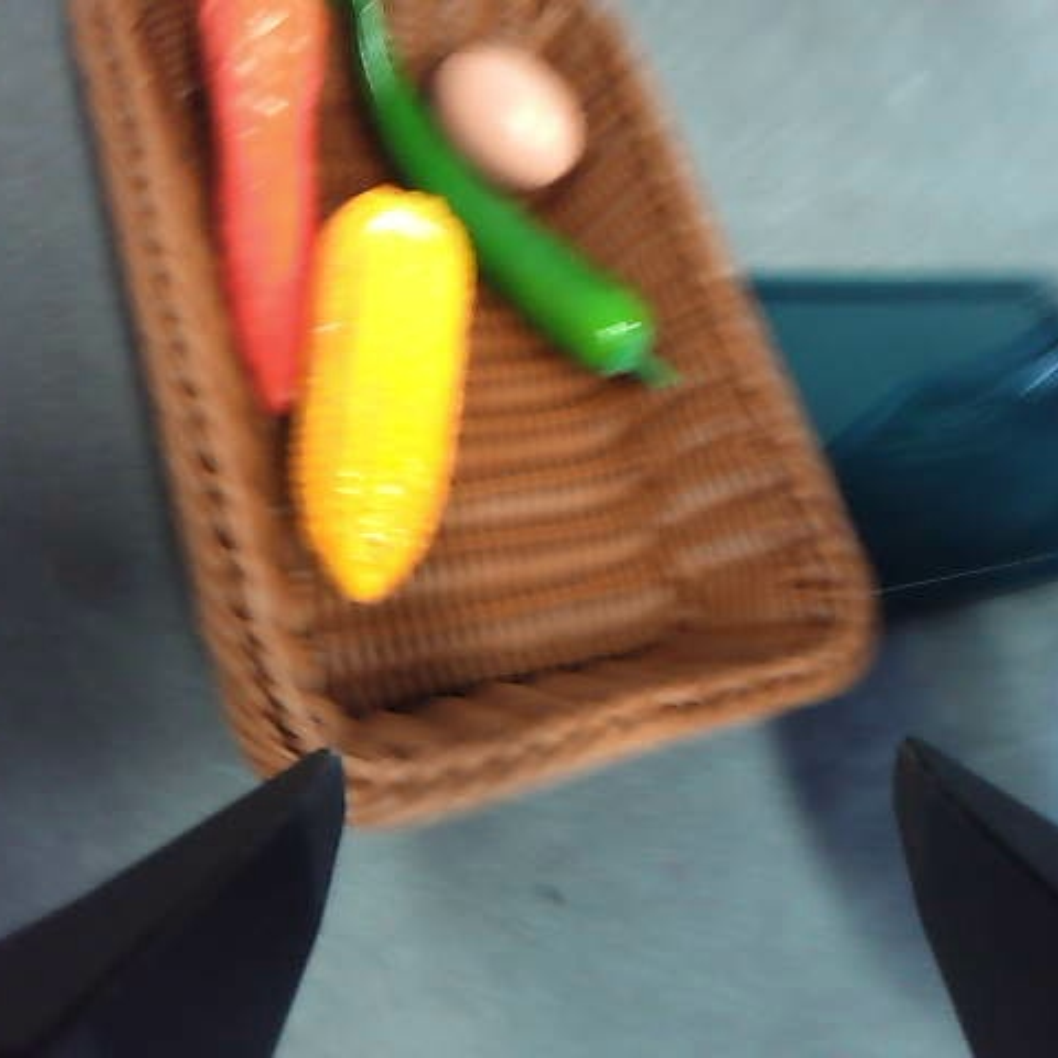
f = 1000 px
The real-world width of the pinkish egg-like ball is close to 6.0 cm.
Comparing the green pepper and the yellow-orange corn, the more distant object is the green pepper.
